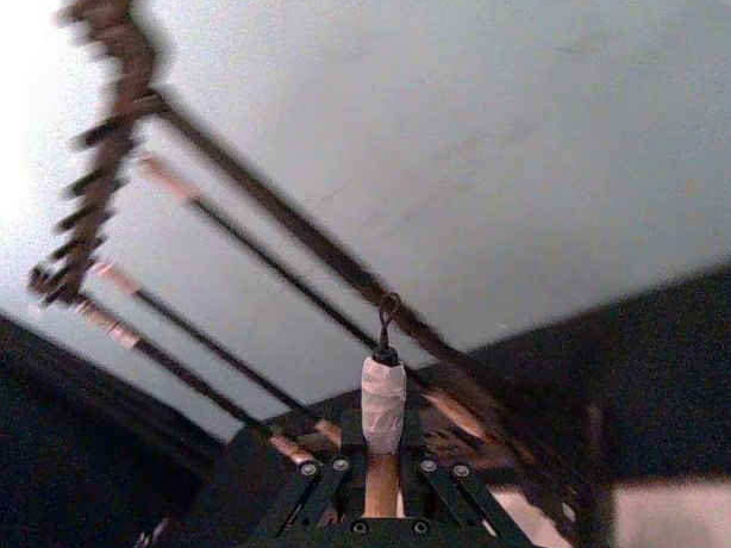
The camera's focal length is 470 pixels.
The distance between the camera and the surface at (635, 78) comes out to 0.268 meters.
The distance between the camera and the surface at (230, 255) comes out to 0.532 meters.
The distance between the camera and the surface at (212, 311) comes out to 0.642 meters.
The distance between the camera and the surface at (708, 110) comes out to 0.267 meters.
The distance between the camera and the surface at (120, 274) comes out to 0.289 meters.
